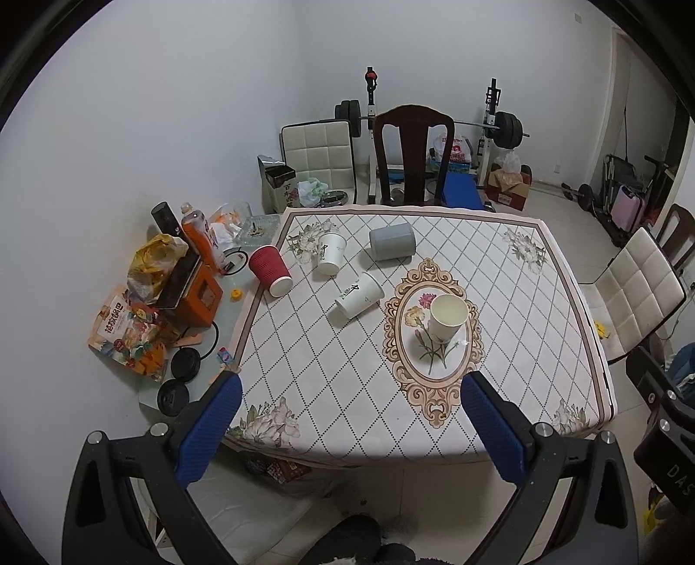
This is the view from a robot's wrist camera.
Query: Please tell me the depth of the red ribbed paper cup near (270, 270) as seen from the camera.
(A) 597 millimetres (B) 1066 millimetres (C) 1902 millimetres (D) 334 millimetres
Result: A
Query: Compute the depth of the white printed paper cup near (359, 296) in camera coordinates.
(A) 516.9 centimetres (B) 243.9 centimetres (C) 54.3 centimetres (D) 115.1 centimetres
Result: C
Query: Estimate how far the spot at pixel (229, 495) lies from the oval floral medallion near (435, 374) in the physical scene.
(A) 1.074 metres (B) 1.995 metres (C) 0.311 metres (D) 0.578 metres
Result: D
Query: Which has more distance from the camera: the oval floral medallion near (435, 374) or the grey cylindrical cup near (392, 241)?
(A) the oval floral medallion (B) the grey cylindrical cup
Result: B
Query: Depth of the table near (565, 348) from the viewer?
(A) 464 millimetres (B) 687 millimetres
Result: A
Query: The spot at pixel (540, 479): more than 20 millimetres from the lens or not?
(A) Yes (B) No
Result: A
